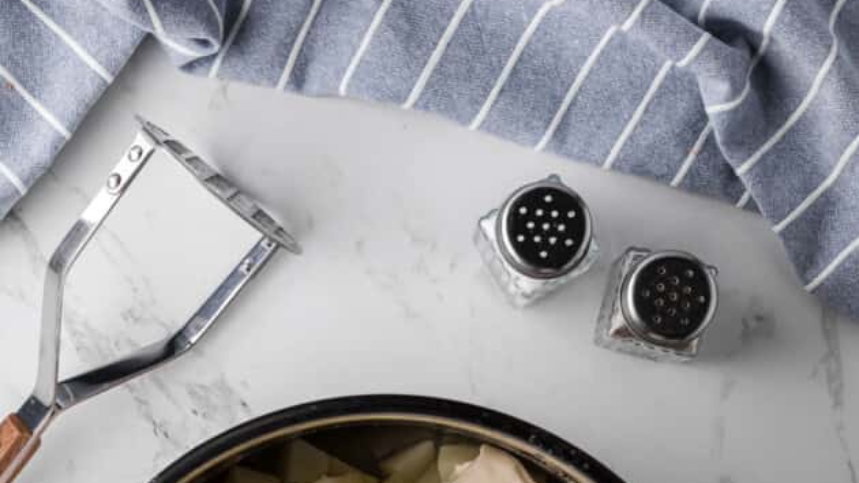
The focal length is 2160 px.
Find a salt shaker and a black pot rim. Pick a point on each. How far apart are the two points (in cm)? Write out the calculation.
Salt shaker: at (537, 240), depth ≈ 81.9 cm
Black pot rim: at (377, 412), depth ≈ 75.4 cm
Offset across the image ≈ 9.1 cm
Depth offset = 81.9 − 75.4 = 6.5 cm
Distance = √(offset across the image² + depth offset²) = √(9.1² + 6.5²) = 11.2 cm
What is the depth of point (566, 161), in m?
0.866
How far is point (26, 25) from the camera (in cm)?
84.7
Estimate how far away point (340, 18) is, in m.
0.854
